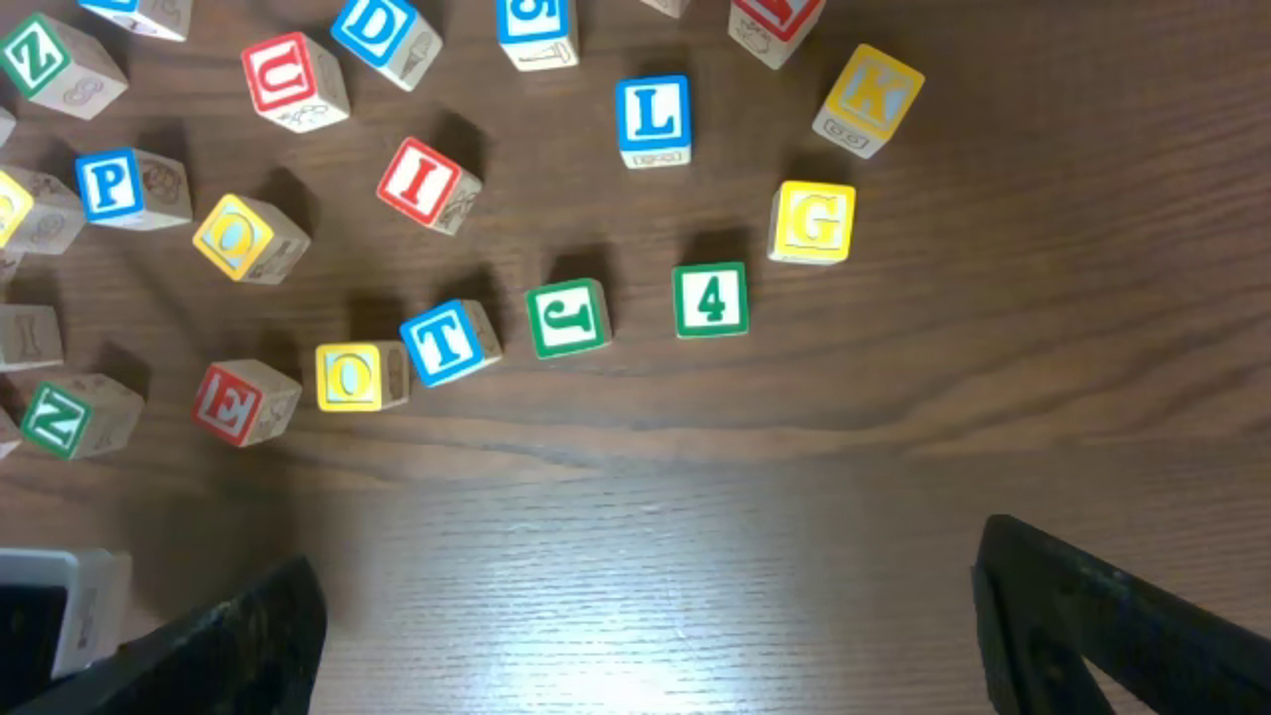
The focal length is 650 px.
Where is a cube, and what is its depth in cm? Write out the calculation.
Location: (249, 239)
Opposite edges: (226, 275), (276, 208)
Size in the image = sqrt((276 - 226)**2 + (275 - 208)**2) = 84 px
Physical size ~ 3.8 cm
Depth = focal length * physical size / size in the image = 650 * 3.8 / 84 = 29.4 cm
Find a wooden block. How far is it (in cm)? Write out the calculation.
Location: (249, 396)
Opposite edges: (227, 439), (263, 366)
Size in the image = sqrt((263 - 227)**2 + (439 - 366)**2) = 81 px
Physical size ~ 3.7 cm
Depth = focal length * physical size / size in the image = 650 * 3.7 / 81 = 29.7 cm
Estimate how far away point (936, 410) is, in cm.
29.3
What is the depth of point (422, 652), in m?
0.322
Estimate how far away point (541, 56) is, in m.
0.288
